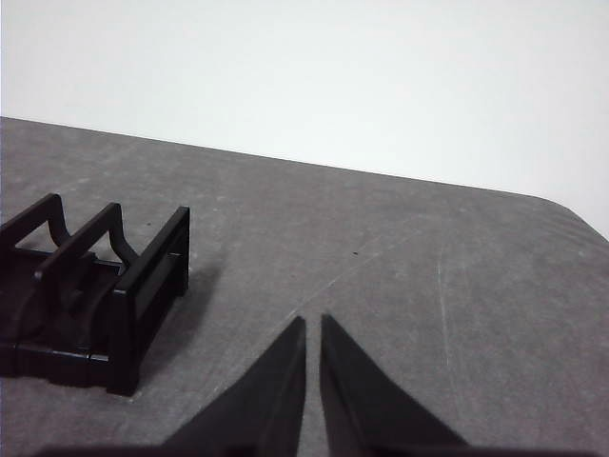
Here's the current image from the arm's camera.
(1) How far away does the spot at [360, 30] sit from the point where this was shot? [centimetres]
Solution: 63.4 centimeters or so.
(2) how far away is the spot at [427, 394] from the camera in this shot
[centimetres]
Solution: It's roughly 30.4 centimeters from the lens.
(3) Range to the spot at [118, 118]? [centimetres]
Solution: Roughly 70.9 centimeters.
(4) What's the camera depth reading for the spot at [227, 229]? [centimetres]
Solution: I'd estimate 47.7 centimeters.
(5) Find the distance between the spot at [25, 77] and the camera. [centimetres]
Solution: Somewhere near 68.9 centimeters.
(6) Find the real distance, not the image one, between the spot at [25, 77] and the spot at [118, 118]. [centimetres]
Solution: approx 15.6 centimeters
